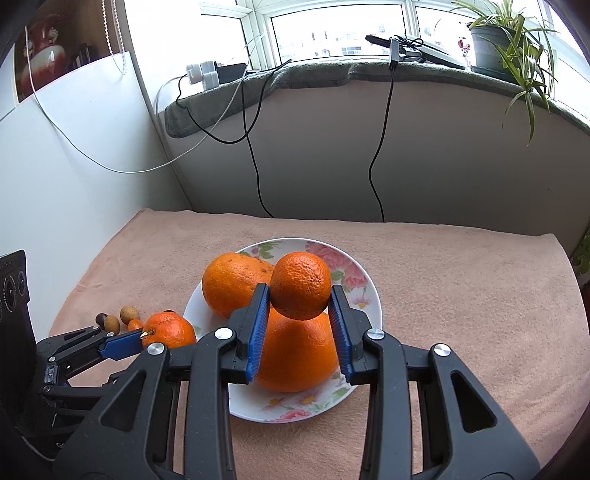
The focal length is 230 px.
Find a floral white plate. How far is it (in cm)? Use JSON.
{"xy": [250, 402], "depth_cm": 13.1}
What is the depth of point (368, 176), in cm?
35.3
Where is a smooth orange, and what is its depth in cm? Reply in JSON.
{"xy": [299, 280], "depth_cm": 10.6}
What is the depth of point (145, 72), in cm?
35.2
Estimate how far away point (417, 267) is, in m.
0.216
